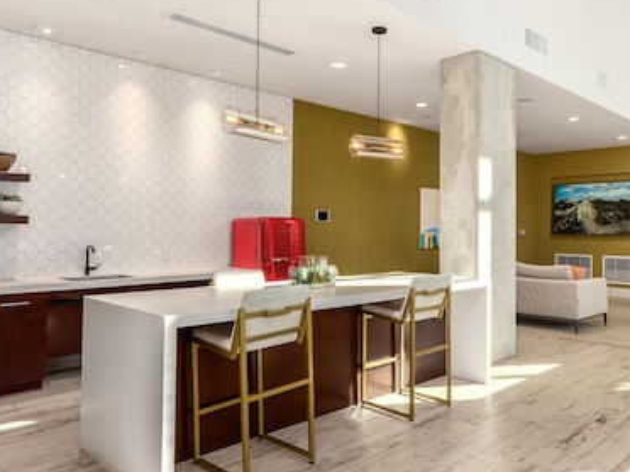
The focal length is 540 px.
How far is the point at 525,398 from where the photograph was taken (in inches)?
165

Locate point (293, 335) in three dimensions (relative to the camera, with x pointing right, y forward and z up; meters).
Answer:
(-0.10, 3.13, -0.57)

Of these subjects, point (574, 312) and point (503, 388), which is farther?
point (574, 312)

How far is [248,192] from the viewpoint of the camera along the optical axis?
6.94 metres

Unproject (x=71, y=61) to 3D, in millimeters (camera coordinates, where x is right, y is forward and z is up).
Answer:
(-2290, 5555, 1679)

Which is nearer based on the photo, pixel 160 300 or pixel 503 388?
pixel 160 300

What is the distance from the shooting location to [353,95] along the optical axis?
708 cm

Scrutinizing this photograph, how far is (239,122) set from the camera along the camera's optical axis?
3731mm

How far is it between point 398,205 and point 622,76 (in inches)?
154

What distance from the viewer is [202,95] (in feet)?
21.2

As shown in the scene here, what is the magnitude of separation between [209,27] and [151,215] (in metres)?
2.23

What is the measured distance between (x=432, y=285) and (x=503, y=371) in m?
1.78

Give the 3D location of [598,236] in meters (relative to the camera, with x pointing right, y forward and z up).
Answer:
(5.83, 10.43, 0.00)

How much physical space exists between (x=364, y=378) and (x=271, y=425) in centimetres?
87

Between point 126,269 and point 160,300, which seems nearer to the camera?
point 160,300

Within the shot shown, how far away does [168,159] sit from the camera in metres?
6.24

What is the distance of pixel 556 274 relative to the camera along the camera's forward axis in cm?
679

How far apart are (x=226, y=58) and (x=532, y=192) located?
27.3ft

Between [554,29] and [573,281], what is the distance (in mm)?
3129

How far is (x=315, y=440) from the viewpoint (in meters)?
3.49

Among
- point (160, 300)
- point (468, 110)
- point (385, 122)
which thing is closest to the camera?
point (160, 300)

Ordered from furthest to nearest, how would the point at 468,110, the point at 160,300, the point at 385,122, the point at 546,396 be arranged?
the point at 385,122
the point at 468,110
the point at 546,396
the point at 160,300

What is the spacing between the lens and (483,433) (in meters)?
3.50
